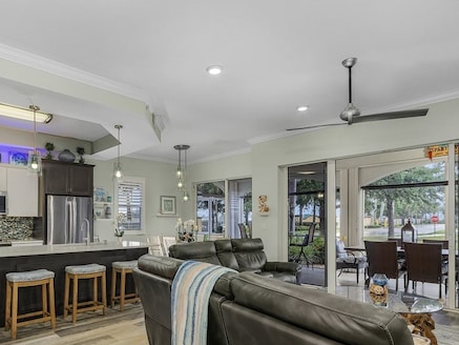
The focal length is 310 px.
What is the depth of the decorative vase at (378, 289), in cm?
302.3
